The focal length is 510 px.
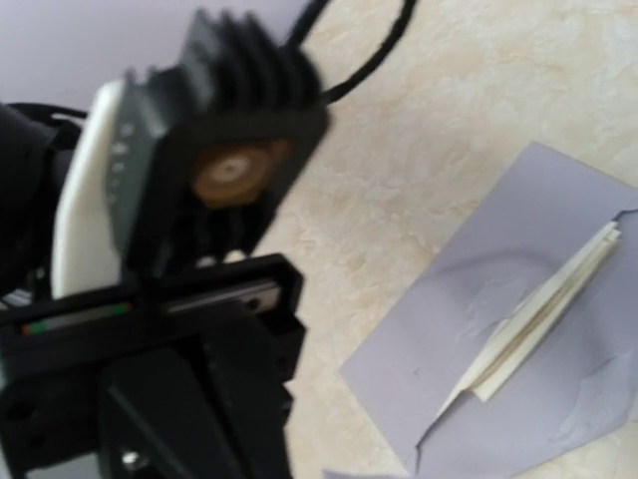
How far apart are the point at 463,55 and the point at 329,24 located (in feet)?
0.788

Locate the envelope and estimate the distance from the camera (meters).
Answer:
(469, 340), 0.312 meters

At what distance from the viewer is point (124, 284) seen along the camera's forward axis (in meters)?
0.139

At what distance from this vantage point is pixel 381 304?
377 millimetres

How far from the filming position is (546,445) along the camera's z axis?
0.257m

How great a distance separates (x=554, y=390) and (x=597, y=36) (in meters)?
0.267

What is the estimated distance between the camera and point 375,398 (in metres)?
0.343

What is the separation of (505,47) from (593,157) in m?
0.144

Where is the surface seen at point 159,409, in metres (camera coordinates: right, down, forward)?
(-0.036, 0.039, 0.111)

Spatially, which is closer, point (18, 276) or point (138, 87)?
point (138, 87)

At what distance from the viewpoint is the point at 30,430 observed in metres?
0.109

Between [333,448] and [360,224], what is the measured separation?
0.183m

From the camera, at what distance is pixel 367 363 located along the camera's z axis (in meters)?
0.360

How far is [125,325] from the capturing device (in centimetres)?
12.6

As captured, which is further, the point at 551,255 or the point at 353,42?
the point at 353,42

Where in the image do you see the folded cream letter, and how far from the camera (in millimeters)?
(543, 310), 285 millimeters

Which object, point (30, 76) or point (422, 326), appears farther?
point (30, 76)

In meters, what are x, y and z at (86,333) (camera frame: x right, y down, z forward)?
(-0.057, 0.024, 0.120)

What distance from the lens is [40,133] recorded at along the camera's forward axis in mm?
178
